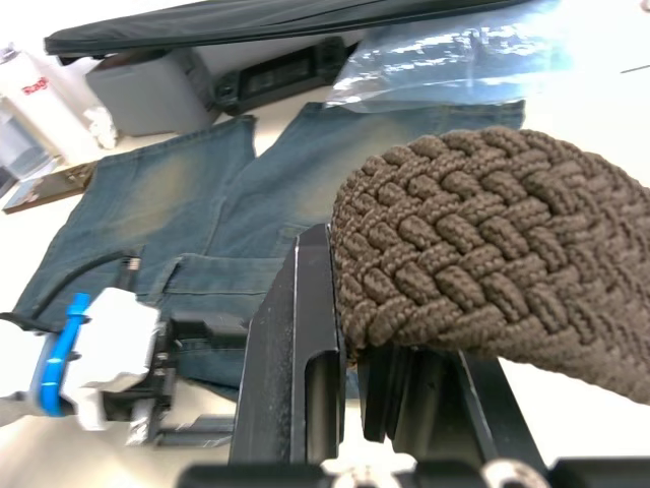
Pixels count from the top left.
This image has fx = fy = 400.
Is pixel (310, 234) farther from the camera than pixel (512, 16), or is it the other way around? Reply in plain English. Of pixel (310, 234) and pixel (512, 16), the one sitting further away is pixel (512, 16).
Let me check the distance from pixel (112, 372) to pixel (384, 194). A rough figure will do. Reply in plain English. The straight-line distance between pixel (112, 372) and pixel (384, 194) is 207 millimetres.
please estimate depth for pixel (492, 45)
A rough figure will do. Reply in plain English. The range from the camera to pixel (492, 45) is 406 millimetres.
